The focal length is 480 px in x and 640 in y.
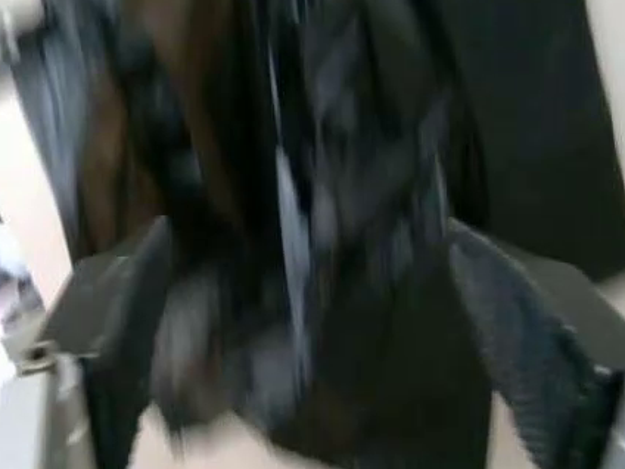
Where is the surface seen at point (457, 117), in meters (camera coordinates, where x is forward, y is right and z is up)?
(0.380, 0.109, 0.067)

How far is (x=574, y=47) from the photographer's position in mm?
356

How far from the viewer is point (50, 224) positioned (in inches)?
23.58

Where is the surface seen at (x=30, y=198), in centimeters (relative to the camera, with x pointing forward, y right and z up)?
(59.1, -37.5, 3.7)

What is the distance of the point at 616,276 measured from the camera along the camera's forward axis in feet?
1.342

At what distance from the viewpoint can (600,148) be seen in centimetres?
37.3

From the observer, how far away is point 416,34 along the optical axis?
0.364 metres

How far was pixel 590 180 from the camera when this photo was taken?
0.382 metres

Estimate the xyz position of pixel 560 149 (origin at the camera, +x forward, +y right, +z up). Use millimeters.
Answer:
(376, 182, 47)

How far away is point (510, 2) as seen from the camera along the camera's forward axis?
1.158 ft

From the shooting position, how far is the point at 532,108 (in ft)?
1.215

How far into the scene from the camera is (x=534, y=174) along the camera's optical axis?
38.5 centimetres
